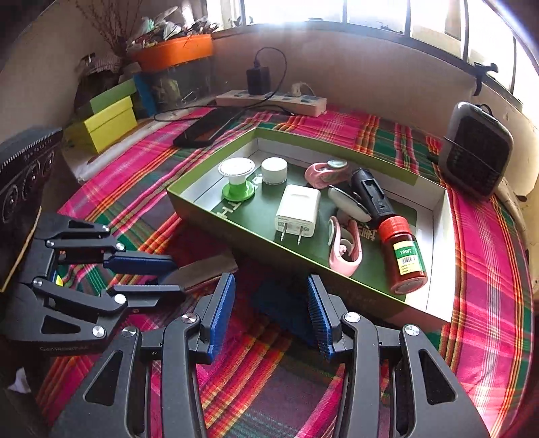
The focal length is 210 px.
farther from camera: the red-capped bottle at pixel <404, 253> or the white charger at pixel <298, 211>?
The white charger.
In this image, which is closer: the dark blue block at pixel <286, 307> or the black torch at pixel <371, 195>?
The dark blue block.
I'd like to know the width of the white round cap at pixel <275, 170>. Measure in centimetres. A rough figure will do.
3 centimetres.
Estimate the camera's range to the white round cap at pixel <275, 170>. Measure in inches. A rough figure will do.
8 inches.
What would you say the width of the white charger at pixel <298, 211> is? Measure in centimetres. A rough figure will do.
3 centimetres.
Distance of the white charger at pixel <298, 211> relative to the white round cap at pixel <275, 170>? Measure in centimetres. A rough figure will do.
6 centimetres.
